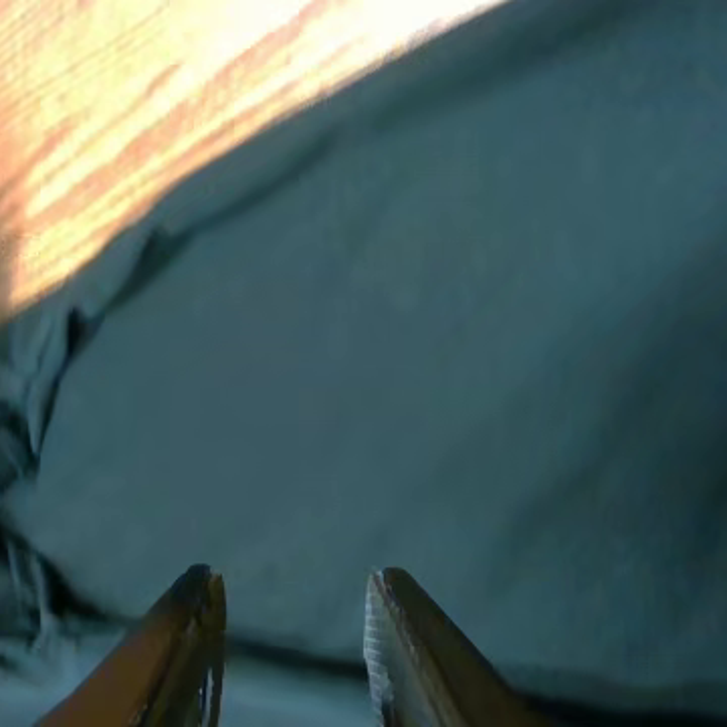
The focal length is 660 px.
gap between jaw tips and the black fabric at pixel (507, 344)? approx. 12.5 centimeters
